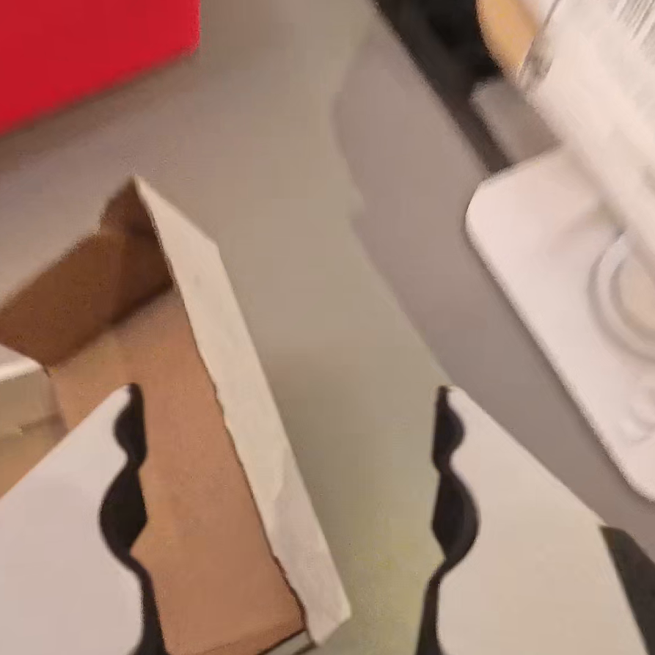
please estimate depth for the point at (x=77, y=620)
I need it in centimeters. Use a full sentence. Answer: The point at (x=77, y=620) sits 6.7 cm from the camera.
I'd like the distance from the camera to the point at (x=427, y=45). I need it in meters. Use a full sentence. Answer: The point at (x=427, y=45) has a depth from the camera of 0.453 m.
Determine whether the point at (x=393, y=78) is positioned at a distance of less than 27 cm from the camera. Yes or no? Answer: no
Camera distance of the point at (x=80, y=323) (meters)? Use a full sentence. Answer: The point at (x=80, y=323) sits 0.242 m from the camera.
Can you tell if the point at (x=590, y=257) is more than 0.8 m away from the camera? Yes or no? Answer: no
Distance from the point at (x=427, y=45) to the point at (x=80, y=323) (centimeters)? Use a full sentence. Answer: The segment joining the point at (x=80, y=323) and the point at (x=427, y=45) has a length of 32.5 cm.
